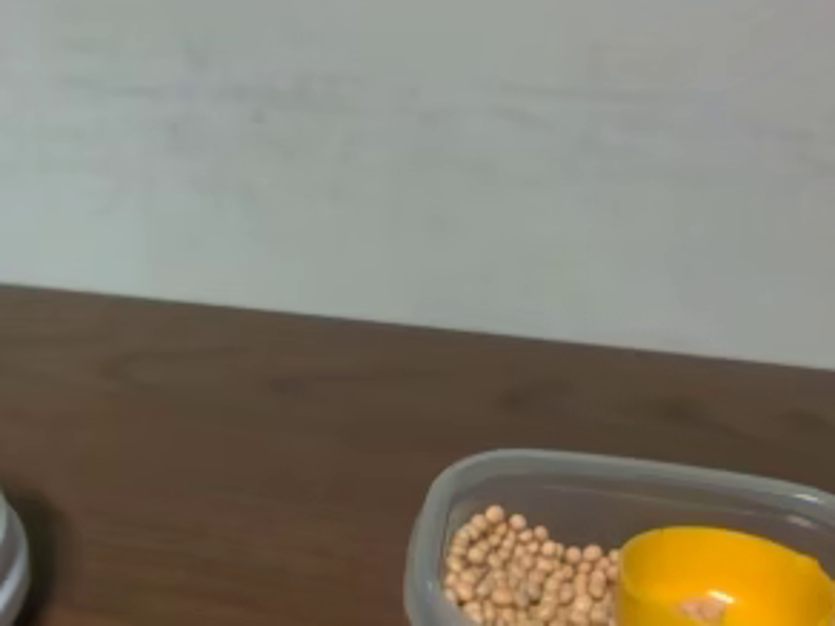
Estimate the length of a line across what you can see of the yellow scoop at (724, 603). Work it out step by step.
Actual size ≈ 6.2 cm
Opposite edges: (620, 591), (832, 617)
Apparent size = √((832 - 620)² + (617 - 591)²) = 214 px
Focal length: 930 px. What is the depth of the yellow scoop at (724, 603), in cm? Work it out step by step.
Distance = focal length · actual size / apparent size = 930 · 6.2 / 214 = 26.9 cm
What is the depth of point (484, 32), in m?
0.530
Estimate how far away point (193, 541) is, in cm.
41.4
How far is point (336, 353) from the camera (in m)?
0.590
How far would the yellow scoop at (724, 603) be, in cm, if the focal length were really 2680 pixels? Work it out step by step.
Distance = focal length · actual size / apparent size = 2680 · 6.2 / 214 = 77.6 cm
